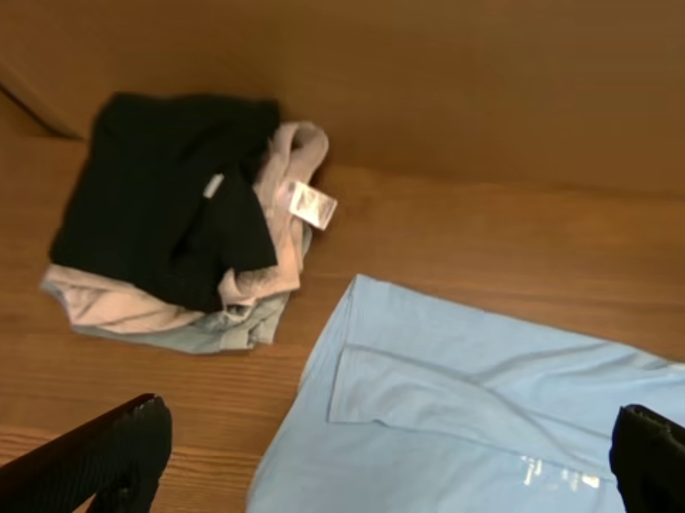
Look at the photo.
The arm's lateral step to align the jaws with the light blue T-shirt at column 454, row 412 is 6.7 centimeters to the right.
In the gripper's forward direction, the gap from the tips to the light blue T-shirt measures 31.5 centimeters.
